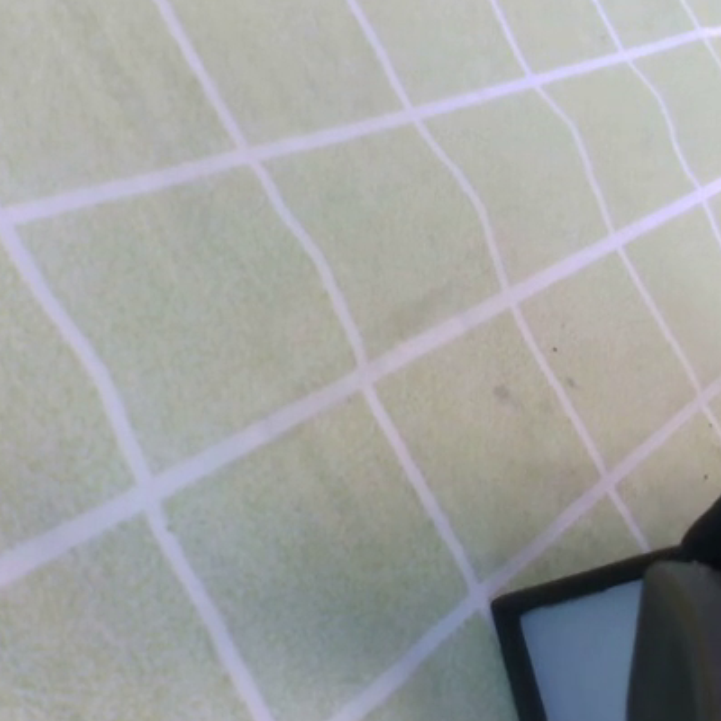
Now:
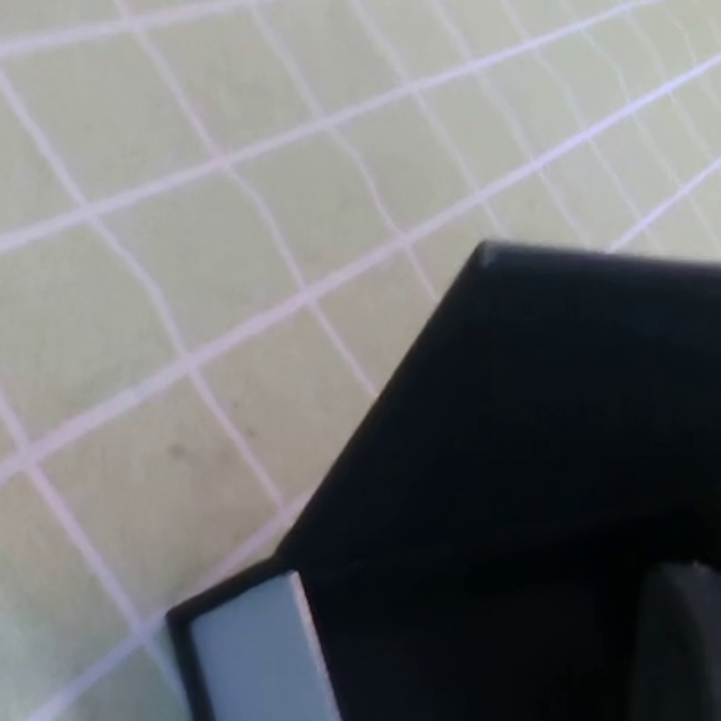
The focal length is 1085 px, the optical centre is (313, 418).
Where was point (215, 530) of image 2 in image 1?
[542, 488]
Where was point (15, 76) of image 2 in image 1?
out of view
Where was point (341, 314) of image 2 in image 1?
[648, 265]
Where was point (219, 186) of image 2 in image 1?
[532, 106]
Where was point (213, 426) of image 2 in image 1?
[536, 369]
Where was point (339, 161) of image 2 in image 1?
[640, 98]
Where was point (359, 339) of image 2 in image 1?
[666, 296]
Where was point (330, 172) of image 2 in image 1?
[632, 109]
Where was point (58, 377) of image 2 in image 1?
[391, 291]
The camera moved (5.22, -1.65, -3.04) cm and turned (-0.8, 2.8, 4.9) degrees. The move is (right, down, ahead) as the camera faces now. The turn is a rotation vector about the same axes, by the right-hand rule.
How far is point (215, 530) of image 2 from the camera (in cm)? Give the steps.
In image 1: (542, 488)
Lens distortion: small
With the camera's turn undone = (542, 488) rotated by (0.8, -2.8, -4.9) degrees = (491, 455)
Parallax in x = 491 - 215 = 276 px
Pixels from centre = 491 - 313 = 178 px
Depth = (focal length * move right - pixels from centre * move ahead) / parallax = (1085 * 5.22 - 178 * (-3.04)) / 276 = (5663.7 - (-541.12)) / 276 = 6204.82 / 276 = 22.5 cm
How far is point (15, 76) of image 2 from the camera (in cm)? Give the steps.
In image 1: out of view, so can't triangulate
Depth by eye ≈ 23.6 cm
